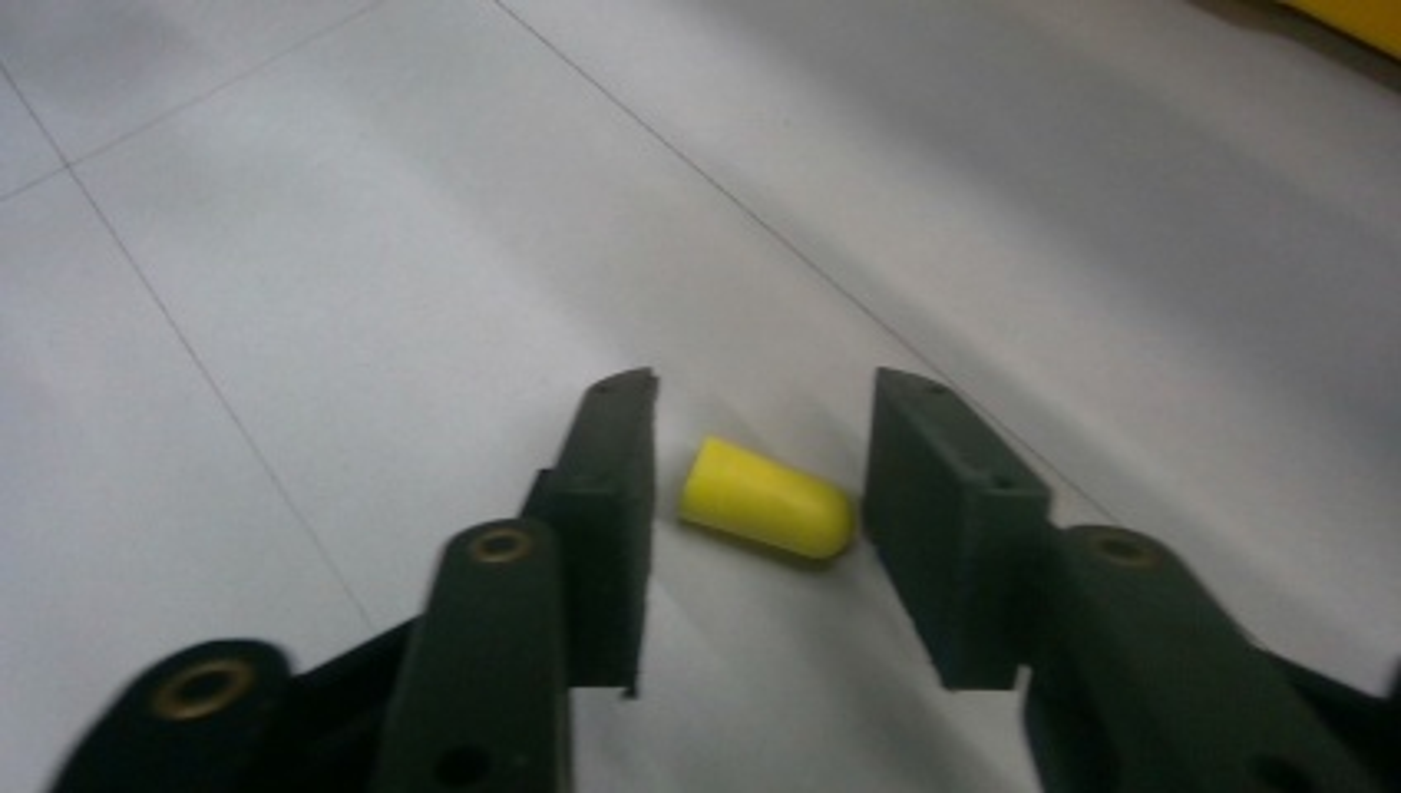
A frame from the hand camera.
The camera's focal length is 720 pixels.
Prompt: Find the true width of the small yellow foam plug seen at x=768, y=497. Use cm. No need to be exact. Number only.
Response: 1

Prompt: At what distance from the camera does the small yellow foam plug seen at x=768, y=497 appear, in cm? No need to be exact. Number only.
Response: 10

